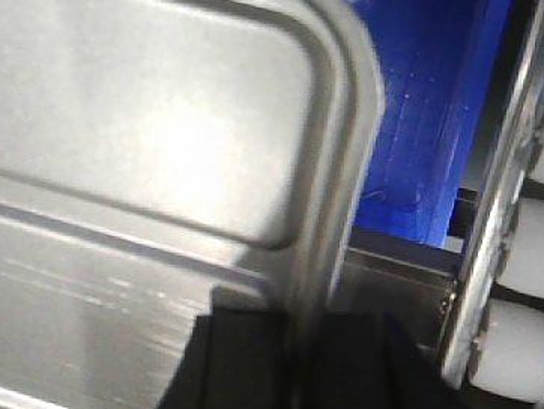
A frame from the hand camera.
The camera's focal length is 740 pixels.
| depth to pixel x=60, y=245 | 139 millimetres |
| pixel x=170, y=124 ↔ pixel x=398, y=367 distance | 55 millimetres |
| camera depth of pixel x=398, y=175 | 826 millimetres |
